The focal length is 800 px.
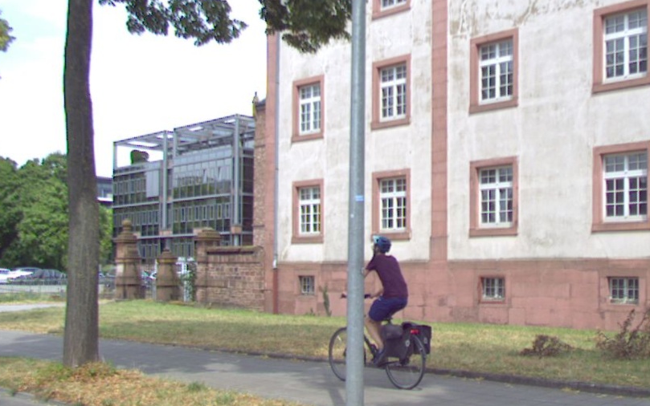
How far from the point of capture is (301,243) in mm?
26668

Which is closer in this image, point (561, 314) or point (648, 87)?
point (648, 87)

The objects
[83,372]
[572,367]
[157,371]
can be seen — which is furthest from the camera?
[157,371]

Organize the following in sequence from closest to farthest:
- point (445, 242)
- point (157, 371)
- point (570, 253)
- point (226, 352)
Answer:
point (157, 371)
point (226, 352)
point (570, 253)
point (445, 242)

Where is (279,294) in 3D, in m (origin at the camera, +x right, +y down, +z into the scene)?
(-1.49, 3.05, 27.40)

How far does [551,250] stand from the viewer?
19658mm

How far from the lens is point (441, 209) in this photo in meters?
22.4

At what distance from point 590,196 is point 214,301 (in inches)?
611

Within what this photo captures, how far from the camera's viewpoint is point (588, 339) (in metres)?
13.5

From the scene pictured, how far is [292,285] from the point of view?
2682cm

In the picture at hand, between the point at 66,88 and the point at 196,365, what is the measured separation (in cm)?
432

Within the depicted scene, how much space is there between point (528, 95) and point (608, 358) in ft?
35.1

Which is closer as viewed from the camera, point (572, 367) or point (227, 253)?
point (572, 367)

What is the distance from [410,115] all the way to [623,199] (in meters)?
6.63

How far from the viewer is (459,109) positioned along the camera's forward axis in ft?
72.6

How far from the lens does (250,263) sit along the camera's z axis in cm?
2830

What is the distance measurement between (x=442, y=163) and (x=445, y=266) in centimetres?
284

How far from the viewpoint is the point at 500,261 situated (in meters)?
20.7

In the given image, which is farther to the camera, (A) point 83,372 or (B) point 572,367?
(A) point 83,372

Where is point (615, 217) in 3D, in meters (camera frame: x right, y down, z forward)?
(6.98, 0.33, 18.58)

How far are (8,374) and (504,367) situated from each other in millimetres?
6869

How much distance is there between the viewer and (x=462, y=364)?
1083cm

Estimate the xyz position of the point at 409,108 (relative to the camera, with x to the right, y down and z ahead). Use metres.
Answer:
(2.52, -2.67, 23.48)
